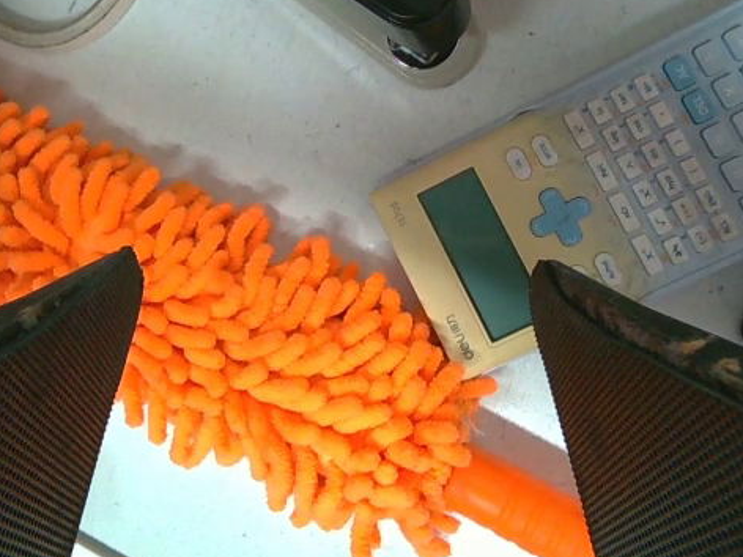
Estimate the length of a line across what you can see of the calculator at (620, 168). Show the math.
Physical size ≈ 7.8 cm
Edges: (577, 84), (681, 286)
Size in the image = sqrt((681 - 577)^2 + (286 - 84)^2) = 227 px
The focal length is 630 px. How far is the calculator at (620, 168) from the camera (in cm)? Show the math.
Distance from the camera = focal length * physical size / size in the image = 630 * 7.8 / 227 = 21.6 cm
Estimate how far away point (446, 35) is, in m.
0.200
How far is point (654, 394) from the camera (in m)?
0.085
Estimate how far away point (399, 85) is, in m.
0.246
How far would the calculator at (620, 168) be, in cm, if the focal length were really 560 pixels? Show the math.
Distance from the camera = focal length * physical size / size in the image = 560 * 7.8 / 227 = 19.2 cm
